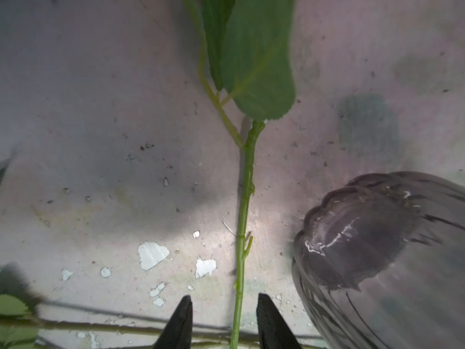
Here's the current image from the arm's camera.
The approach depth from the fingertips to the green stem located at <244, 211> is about 4.0 centimeters.
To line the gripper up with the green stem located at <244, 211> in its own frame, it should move 1.4 centimeters right and 2.3 centimeters up.
